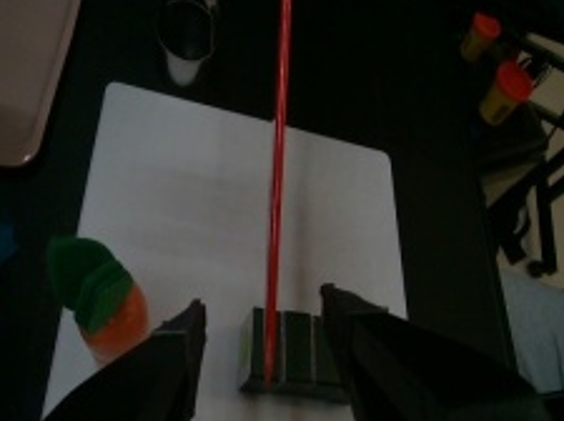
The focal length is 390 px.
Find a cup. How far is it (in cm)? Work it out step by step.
Pixel: (186, 11)
Endpoints: (156, 28), (214, 28)
Size in the image = 214 − 156 = 58 px
Actual size ≈ 5.2 cm
Distance from the camera = focal length × actual size ÷ size in the image = 390 × 5.2 ÷ 58 = 35.0 cm
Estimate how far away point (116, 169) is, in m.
0.321
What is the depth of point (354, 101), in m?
0.420
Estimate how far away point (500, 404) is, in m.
0.072
